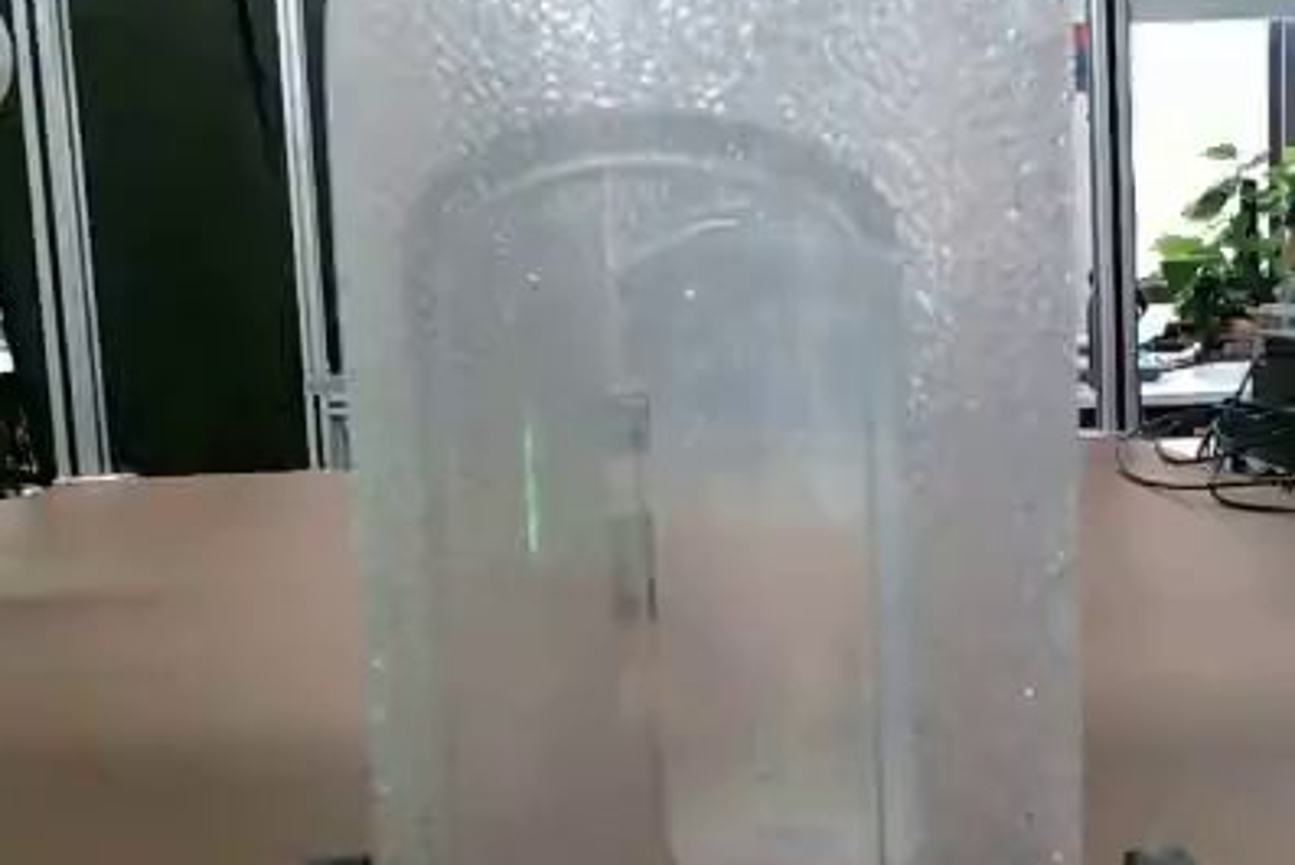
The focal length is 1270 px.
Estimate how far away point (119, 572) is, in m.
0.869
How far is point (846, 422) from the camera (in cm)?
13.0
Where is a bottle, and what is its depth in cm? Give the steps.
Location: (702, 21)
Endpoints: (361, 430), (1076, 413)
Apparent span = sqrt((1076 - 361)^2 + (430 - 413)^2) = 715 px
Actual span: about 7.4 cm
Distance from the camera = focal length * actual span / apparent span = 1270 * 7.4 / 715 = 13.1 cm
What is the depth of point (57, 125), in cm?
127.8
